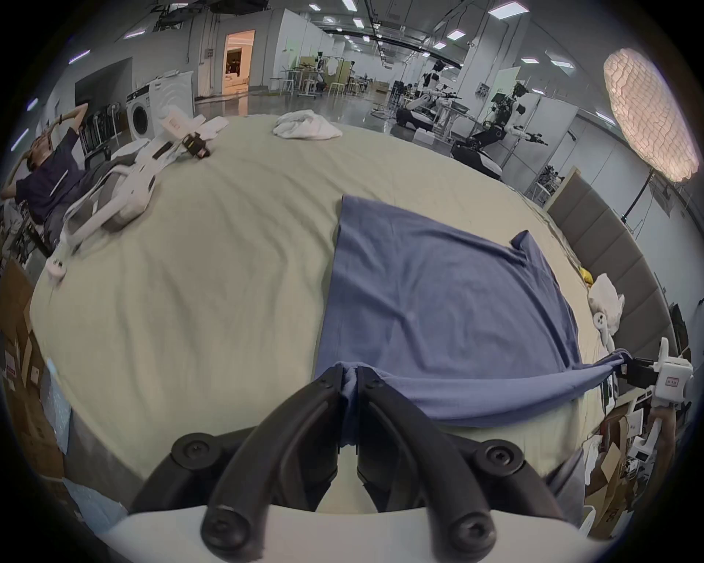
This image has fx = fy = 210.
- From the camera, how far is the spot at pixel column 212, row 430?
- 0.138m
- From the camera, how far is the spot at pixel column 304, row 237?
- 0.298m
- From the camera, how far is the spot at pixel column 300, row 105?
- 3.043m
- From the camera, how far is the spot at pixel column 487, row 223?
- 0.478m
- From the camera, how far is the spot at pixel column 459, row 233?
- 0.391m
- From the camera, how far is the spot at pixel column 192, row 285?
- 0.216m
